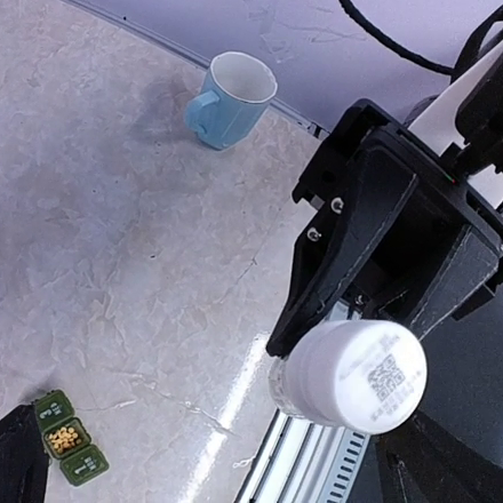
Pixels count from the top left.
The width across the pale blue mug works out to 0.077m.
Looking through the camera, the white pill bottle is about 0.085m away.
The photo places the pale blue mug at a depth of 0.473m.
